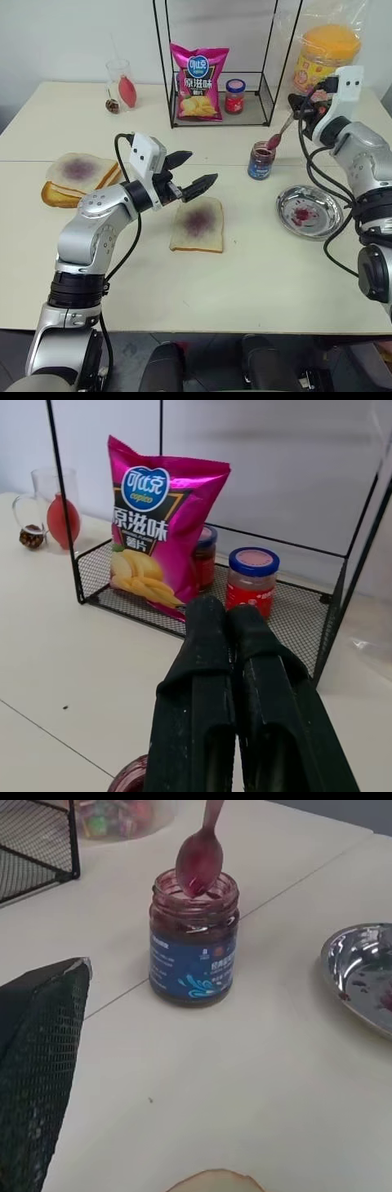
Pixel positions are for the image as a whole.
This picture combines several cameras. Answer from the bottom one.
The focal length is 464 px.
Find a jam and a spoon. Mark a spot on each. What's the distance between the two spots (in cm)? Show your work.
Jam: at (194, 939), depth ≈ 27.2 cm
Spoon: at (204, 842), depth ≈ 26.8 cm
Offset across the image ≈ 5.6 cm
Depth offset = 27.2 - 26.8 = 0.4 cm
Distance = √(offset across the image² + depth offset²) = √(5.6² + 0.4²) = 5.6 cm
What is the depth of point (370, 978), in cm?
34.3
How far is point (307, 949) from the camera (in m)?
0.375
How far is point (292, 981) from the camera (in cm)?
33.8
